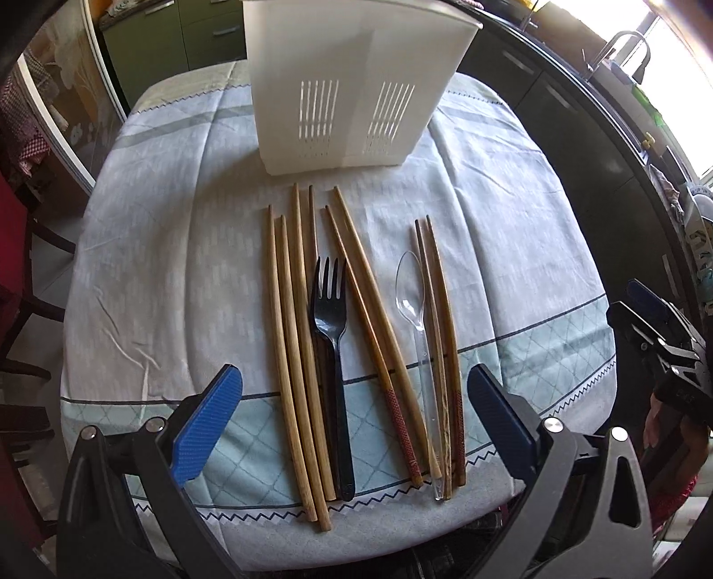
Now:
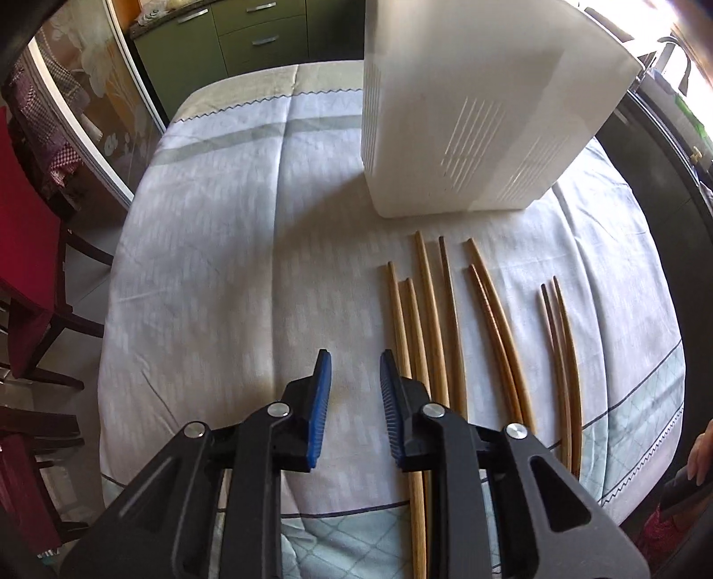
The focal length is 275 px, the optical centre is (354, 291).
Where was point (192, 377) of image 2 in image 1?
[131, 294]
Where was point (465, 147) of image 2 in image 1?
[315, 116]
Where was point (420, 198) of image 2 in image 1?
[294, 158]
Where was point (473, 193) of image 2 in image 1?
[339, 152]
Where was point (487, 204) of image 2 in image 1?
[358, 161]
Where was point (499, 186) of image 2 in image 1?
[360, 144]
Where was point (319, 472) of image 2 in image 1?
[211, 360]
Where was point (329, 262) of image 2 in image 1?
[229, 207]
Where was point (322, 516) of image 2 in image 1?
hidden
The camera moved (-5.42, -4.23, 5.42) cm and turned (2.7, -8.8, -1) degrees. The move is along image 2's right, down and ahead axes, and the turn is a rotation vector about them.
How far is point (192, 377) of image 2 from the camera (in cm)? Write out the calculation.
In image 1: (131, 294)
Lens distortion: too large to triangulate
Depth ≈ 13.6 cm
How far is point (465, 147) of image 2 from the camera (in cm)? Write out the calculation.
In image 1: (315, 116)
Lens distortion: too large to triangulate
Depth ≈ 11.3 cm
